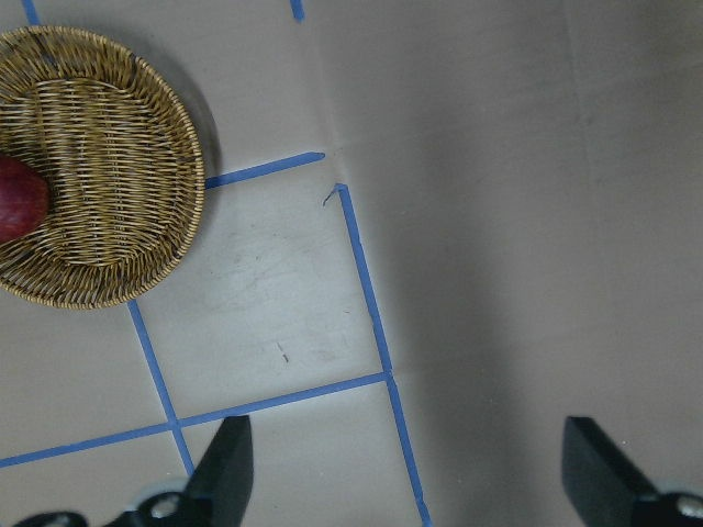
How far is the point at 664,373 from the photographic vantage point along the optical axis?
53.2 cm

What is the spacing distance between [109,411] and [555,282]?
48.2 cm

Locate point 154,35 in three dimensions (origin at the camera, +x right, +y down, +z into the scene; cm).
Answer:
(-18.5, -20.7, 46.3)

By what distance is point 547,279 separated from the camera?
1.672 feet

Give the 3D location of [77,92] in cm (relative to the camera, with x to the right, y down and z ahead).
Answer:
(-25.8, -15.7, 46.8)

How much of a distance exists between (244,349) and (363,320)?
12.6 centimetres

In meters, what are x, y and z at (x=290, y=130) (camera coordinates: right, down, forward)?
(-0.062, -0.125, 0.480)

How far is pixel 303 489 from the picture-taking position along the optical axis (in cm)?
55.8

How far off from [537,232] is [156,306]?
1.273 ft

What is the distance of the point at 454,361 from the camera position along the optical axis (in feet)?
1.731

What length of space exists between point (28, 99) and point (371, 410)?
1.474ft

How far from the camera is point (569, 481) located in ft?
0.462

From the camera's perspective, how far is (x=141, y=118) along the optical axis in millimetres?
473

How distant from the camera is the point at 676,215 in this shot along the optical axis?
498mm

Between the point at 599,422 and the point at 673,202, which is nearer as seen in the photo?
the point at 673,202

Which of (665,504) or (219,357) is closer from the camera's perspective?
(665,504)

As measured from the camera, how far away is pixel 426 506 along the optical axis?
1.846 feet

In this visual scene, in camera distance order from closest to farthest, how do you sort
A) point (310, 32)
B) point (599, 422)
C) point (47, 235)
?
point (310, 32) < point (47, 235) < point (599, 422)

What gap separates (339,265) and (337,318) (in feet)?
0.184

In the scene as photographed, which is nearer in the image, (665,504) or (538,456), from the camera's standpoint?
(665,504)

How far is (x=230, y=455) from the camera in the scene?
0.125 meters

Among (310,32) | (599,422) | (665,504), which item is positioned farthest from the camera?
(599,422)

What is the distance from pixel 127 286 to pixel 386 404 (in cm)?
28.5
